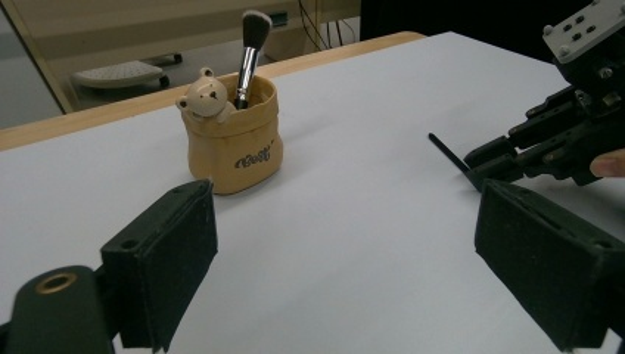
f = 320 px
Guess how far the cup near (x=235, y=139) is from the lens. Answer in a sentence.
The cup near (x=235, y=139) sits 24.8 centimeters from the camera.
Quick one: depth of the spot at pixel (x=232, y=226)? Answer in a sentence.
From where the picture was taken, the spot at pixel (x=232, y=226) is about 25.4 centimeters away.
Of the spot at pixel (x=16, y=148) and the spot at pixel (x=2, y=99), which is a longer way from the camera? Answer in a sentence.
Seen from the camera, of the spot at pixel (x=16, y=148) and the spot at pixel (x=2, y=99) the further one is the spot at pixel (x=2, y=99).
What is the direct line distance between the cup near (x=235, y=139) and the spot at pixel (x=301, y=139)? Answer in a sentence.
distance from the cup near (x=235, y=139) to the spot at pixel (x=301, y=139) is roughly 11.2 centimeters
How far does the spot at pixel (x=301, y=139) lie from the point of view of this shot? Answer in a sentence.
From the look of it, the spot at pixel (x=301, y=139) is 34.8 centimeters from the camera.
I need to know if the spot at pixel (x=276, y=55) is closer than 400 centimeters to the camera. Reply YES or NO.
YES
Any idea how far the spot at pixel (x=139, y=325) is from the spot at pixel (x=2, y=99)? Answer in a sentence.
The distance separating the spot at pixel (x=139, y=325) and the spot at pixel (x=2, y=99) is roughly 147.5 centimeters.
